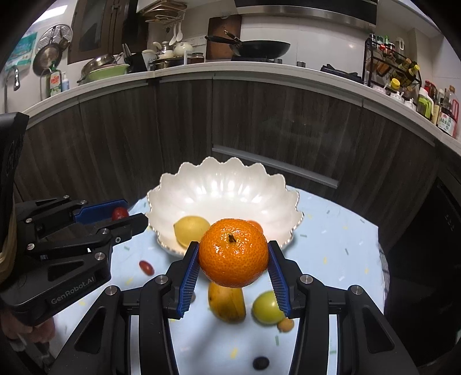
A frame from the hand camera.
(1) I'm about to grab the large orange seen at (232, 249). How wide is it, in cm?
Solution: 4.3 cm
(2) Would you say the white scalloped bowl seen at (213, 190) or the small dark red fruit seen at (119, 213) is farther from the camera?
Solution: the white scalloped bowl
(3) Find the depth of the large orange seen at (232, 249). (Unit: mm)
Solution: 96 mm
